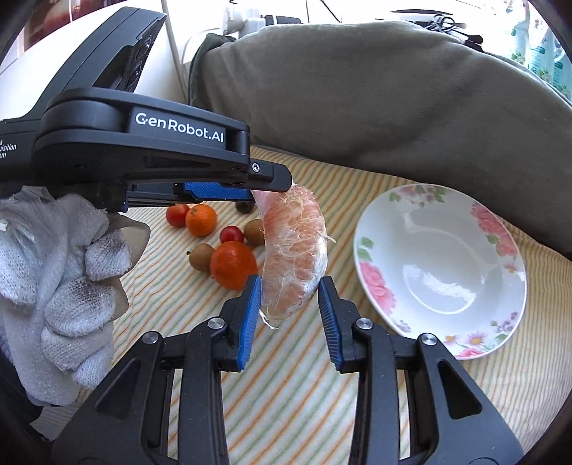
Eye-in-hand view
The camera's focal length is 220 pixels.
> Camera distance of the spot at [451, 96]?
5.6 in
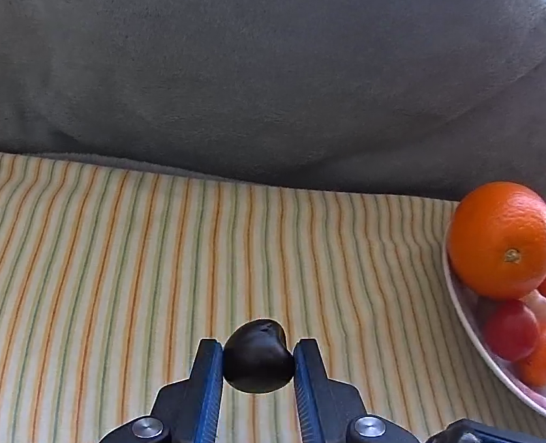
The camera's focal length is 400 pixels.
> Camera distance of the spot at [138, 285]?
6.7 in
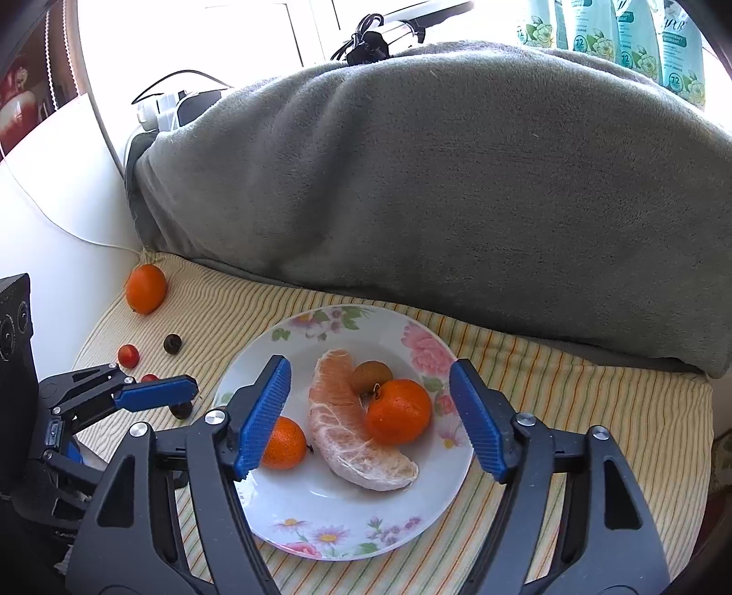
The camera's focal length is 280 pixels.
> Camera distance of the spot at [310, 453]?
6.4 in
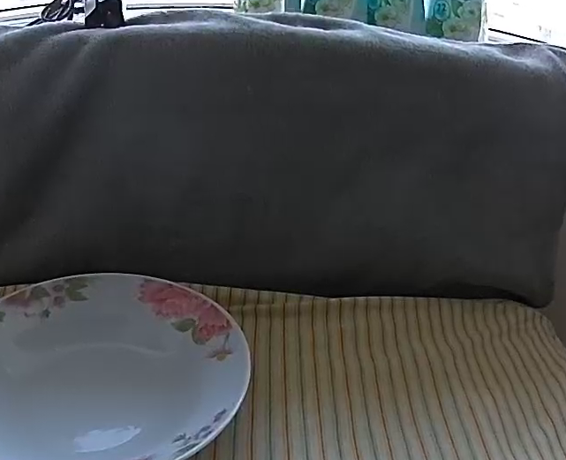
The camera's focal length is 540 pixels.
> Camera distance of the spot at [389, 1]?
18.7 in
